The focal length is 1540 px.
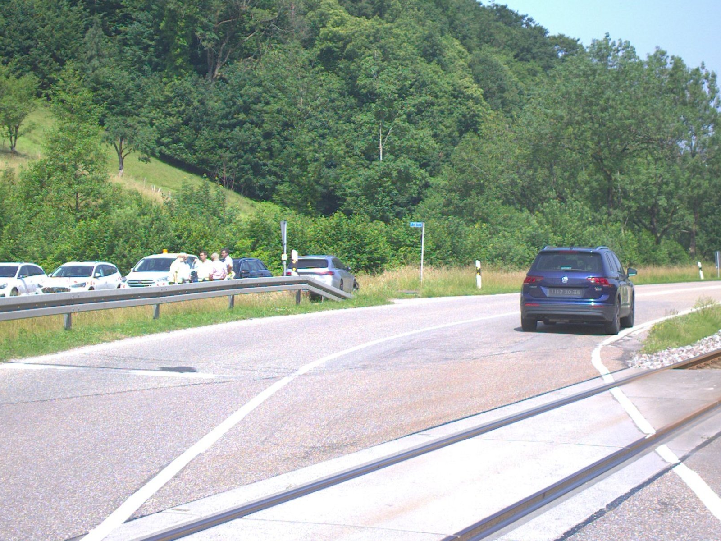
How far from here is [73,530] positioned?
798cm

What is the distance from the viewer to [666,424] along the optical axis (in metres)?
12.9

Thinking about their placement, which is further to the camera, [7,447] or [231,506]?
[7,447]

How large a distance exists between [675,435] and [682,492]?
2.87m

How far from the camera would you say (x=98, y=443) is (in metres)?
11.1

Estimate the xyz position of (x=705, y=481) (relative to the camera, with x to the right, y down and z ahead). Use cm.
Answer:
(218, 133, 983)

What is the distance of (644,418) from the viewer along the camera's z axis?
13.3 metres

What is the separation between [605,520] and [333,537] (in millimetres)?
1661

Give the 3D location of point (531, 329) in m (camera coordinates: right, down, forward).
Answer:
(3.04, 1.04, 27.49)

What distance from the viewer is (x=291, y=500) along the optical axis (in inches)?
355

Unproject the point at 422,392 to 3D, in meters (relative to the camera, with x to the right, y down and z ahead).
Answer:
(0.61, 1.20, 15.34)

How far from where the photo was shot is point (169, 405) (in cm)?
1354

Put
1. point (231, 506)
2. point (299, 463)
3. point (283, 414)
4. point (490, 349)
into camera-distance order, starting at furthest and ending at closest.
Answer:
point (490, 349)
point (283, 414)
point (299, 463)
point (231, 506)

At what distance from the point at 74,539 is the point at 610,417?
265 inches

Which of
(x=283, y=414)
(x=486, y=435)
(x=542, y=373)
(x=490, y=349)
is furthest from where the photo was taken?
(x=490, y=349)

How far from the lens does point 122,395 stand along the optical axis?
14242 millimetres

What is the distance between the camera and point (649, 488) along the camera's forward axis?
9.56m

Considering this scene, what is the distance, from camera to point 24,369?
16435 mm

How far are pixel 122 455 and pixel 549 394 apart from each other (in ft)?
19.8

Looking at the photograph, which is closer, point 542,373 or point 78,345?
point 542,373

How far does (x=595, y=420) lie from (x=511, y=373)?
4.73 m

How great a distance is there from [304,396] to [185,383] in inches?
55.6
